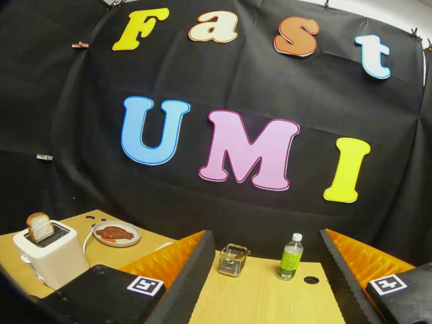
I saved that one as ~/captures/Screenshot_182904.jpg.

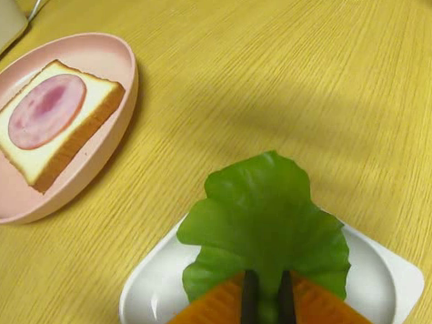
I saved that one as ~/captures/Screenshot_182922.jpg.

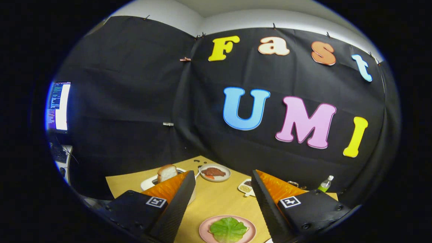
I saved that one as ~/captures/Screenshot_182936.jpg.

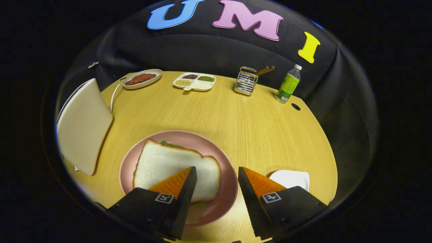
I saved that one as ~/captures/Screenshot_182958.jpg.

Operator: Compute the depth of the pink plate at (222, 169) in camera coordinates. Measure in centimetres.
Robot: 17.3 centimeters.
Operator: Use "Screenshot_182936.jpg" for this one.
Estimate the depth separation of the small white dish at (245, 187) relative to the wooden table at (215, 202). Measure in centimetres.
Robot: 11.6 centimeters.
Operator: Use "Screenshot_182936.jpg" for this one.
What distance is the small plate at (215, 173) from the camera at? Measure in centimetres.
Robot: 66.6 centimeters.
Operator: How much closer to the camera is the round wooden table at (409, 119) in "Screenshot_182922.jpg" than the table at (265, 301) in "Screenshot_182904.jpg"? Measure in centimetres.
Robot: 28.2 centimeters.
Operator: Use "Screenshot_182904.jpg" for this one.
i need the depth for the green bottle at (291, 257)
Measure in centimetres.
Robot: 56.9 centimeters.
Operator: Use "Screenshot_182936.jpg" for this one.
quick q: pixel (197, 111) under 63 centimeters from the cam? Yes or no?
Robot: No.
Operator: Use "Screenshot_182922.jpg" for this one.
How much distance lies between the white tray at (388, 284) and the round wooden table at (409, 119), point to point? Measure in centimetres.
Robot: 14.8 centimeters.
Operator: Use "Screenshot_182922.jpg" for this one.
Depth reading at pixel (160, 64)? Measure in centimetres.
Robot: 27.1 centimeters.
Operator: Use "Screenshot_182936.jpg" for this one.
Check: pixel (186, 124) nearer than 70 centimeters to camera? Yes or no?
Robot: No.
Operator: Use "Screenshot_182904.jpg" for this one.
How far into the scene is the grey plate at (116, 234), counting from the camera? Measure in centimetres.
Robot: 72.9 centimeters.
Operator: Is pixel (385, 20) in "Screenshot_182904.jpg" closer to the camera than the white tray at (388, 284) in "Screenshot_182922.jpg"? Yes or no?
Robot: No.
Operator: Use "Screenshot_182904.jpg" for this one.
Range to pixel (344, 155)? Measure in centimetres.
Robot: 71.9 centimeters.
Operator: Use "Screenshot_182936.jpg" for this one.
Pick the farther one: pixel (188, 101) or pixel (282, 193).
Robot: Pixel (188, 101).
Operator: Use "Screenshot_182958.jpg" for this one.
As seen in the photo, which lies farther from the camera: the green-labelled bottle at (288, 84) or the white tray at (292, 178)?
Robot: The green-labelled bottle.
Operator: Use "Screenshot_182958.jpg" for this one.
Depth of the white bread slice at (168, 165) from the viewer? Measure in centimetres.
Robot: 14.7 centimeters.
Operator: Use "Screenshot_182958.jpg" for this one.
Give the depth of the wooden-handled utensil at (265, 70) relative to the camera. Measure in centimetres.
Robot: 27.5 centimeters.
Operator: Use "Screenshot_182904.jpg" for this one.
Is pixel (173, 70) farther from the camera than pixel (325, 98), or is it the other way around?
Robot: Pixel (173, 70).
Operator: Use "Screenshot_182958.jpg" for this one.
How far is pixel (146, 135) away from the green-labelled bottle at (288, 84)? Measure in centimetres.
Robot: 50.6 centimeters.
